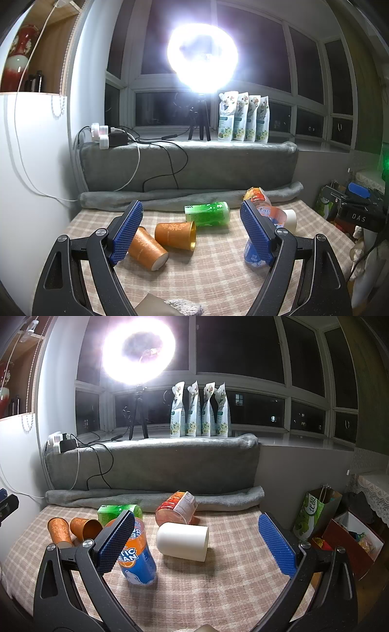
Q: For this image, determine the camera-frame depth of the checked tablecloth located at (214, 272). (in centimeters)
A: 24.0
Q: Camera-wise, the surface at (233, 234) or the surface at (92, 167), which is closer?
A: surface at (233, 234)
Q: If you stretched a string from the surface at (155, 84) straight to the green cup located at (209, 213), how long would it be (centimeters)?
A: 107.9
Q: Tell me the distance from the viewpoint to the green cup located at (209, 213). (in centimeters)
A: 36.4
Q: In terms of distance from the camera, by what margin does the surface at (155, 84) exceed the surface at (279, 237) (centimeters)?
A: 99.5
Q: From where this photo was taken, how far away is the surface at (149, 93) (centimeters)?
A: 111.1
